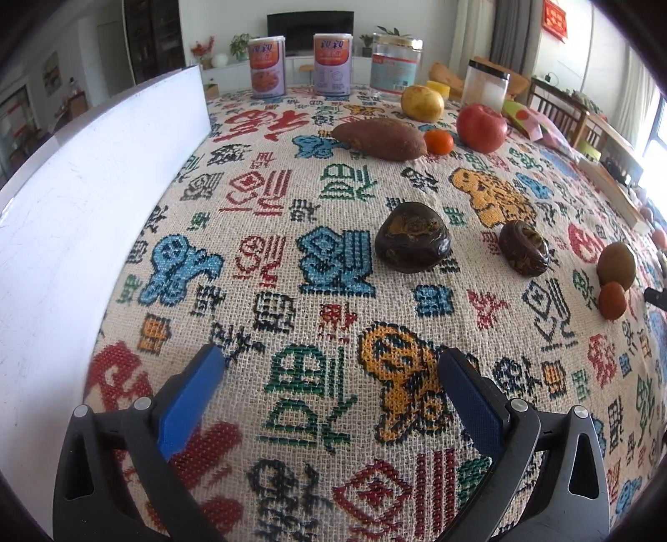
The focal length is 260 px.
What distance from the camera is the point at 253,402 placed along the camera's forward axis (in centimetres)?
9.9

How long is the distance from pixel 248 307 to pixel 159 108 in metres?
0.196

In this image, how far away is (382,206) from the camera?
178 millimetres

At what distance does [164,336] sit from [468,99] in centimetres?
56.2

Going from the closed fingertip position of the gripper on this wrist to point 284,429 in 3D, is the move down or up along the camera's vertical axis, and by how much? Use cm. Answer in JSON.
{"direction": "down", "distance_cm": 2.9}

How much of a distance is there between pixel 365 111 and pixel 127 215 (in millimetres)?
326

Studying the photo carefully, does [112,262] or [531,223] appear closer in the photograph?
[112,262]

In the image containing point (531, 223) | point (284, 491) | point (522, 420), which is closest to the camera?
point (522, 420)

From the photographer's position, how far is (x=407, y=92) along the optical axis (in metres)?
0.279

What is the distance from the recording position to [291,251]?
0.150 metres

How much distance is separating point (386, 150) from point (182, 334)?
0.697 feet

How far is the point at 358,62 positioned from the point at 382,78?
7.785 feet

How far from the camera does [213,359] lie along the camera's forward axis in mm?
99

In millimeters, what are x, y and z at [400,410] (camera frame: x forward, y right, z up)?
(98, 31, -58)

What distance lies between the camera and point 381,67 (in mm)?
320

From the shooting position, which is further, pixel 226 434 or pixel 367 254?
pixel 367 254

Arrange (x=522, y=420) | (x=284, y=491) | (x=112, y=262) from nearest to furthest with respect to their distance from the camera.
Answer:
(x=522, y=420) → (x=284, y=491) → (x=112, y=262)

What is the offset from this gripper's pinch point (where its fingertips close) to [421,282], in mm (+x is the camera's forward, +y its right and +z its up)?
(8, 51, 31)

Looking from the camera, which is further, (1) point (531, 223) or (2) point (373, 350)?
(1) point (531, 223)

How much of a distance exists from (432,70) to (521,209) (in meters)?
2.041

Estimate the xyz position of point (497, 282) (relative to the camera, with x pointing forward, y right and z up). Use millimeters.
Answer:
(137, 105, -4)

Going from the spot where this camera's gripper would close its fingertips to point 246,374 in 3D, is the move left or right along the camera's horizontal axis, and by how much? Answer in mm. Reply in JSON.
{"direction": "left", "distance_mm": 38}

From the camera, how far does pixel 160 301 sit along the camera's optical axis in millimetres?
127

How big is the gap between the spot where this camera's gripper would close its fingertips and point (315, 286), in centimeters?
3.1

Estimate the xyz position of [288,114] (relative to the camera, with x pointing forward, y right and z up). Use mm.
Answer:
(301, -57, 221)

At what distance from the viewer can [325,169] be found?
8.12 inches

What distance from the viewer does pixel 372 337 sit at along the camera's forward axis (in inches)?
4.69
